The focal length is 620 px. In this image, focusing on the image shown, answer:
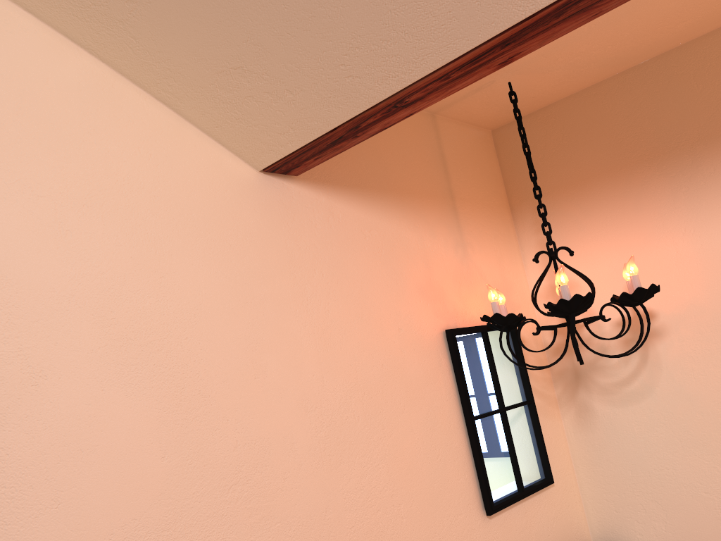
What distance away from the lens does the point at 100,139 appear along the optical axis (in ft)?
4.79

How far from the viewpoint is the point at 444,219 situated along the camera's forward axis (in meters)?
2.36

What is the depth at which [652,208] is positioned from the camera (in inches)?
91.2

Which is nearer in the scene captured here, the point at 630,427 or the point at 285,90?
the point at 285,90

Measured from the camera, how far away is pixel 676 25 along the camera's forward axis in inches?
83.0

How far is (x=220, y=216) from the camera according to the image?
64.5 inches

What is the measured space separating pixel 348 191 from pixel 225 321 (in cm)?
68

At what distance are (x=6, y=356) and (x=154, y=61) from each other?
2.49 ft

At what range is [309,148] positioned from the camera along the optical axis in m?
1.66

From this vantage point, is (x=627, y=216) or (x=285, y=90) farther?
(x=627, y=216)

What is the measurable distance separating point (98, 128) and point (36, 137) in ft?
0.49

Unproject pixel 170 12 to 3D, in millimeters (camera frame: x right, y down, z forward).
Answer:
(-412, -615, 1355)

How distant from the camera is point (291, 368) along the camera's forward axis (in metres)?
1.68

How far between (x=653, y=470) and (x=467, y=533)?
830mm

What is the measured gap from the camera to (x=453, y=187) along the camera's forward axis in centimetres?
246

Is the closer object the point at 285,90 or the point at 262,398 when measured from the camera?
the point at 285,90

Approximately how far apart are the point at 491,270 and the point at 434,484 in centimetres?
92

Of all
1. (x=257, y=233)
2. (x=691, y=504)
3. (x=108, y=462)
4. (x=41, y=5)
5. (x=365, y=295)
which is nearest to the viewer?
(x=108, y=462)

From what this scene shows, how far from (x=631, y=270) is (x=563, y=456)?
96cm

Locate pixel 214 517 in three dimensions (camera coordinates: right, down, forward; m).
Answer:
(-0.34, 0.51, 1.44)

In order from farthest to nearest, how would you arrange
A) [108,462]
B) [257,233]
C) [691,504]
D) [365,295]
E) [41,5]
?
[691,504] → [365,295] → [257,233] → [41,5] → [108,462]

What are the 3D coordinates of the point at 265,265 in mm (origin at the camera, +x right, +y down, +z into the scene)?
(-259, -83, 1704)

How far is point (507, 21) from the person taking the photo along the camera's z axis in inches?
47.5
